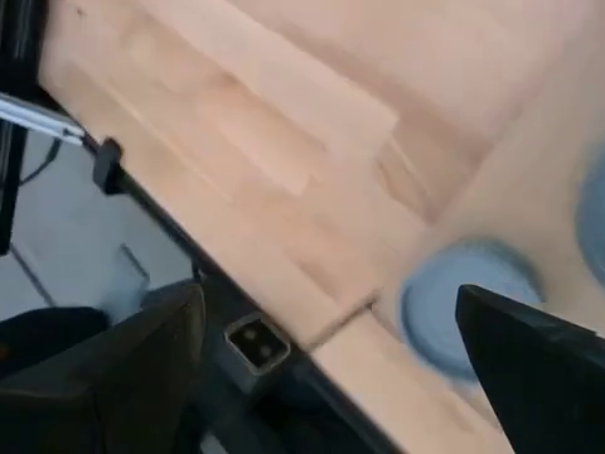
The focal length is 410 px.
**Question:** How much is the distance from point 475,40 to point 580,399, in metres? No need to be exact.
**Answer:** roughly 0.22 metres

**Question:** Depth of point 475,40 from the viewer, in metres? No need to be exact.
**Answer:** Its depth is about 0.23 metres.

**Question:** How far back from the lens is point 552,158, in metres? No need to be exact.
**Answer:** About 0.18 metres.

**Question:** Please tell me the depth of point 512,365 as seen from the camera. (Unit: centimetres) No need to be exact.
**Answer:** Approximately 8 centimetres.

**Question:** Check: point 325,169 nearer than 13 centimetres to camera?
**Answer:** Nope.

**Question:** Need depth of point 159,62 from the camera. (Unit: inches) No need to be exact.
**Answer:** Maybe 15 inches.

